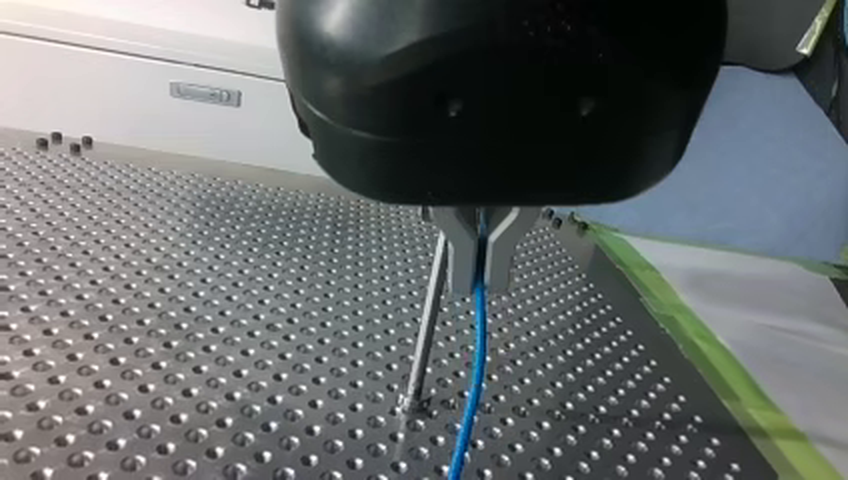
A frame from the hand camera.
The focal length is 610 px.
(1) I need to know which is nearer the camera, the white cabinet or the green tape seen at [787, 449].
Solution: the green tape
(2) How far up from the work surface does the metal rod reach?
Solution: 8.9 centimetres
